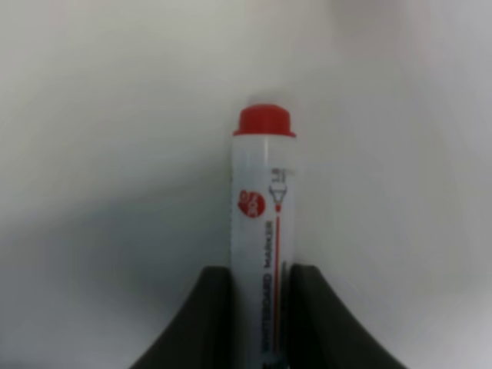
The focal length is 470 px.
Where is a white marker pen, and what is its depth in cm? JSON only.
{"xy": [260, 223], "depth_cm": 10.7}
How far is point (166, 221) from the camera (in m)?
0.12
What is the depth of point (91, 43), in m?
0.12
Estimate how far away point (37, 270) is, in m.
0.12
